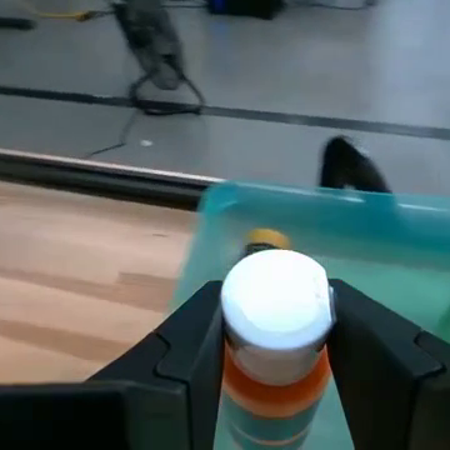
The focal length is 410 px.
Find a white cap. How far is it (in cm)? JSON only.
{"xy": [275, 289], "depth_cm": 9.8}
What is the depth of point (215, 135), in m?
1.813
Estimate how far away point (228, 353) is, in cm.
10.2
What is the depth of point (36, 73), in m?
2.303
